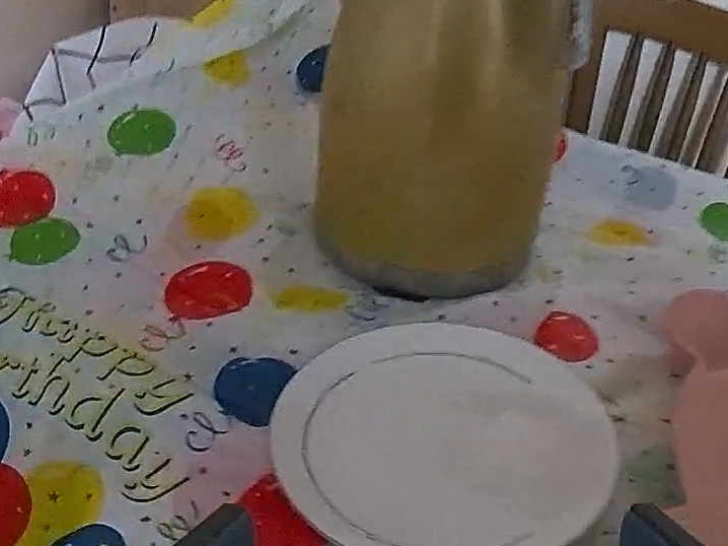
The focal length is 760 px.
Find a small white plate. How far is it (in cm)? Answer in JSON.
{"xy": [433, 449], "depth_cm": 34.4}
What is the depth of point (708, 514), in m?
0.325
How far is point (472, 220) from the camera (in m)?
0.419
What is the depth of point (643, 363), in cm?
41.6
